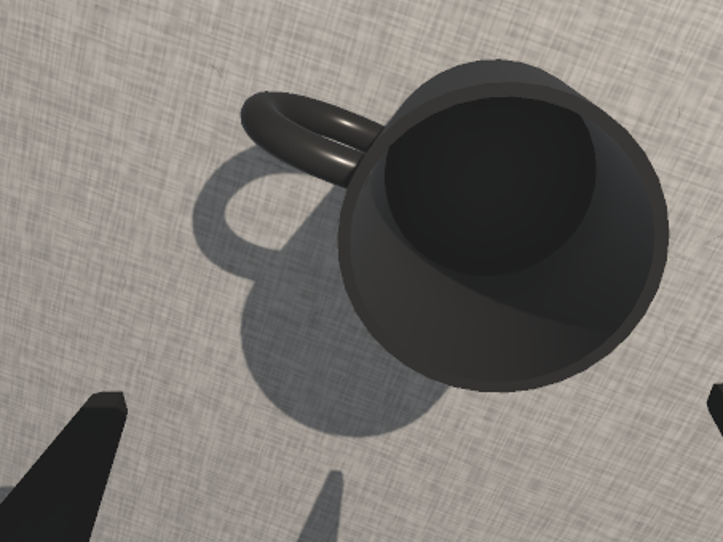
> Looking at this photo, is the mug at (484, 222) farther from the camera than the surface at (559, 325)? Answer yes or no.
Yes.
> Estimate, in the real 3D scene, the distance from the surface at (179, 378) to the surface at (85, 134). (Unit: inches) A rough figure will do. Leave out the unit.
4
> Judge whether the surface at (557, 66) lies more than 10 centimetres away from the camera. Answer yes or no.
Yes.
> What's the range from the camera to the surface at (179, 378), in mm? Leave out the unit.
286
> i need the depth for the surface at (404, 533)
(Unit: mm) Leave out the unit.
296
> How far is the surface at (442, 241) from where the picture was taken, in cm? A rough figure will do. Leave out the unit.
25
